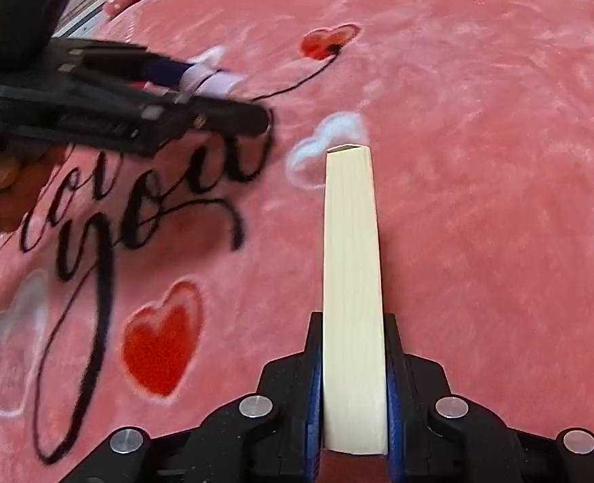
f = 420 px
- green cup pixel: not in view
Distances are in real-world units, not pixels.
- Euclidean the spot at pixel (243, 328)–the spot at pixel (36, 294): 18.3 centimeters
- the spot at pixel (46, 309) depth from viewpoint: 24.0 centimeters
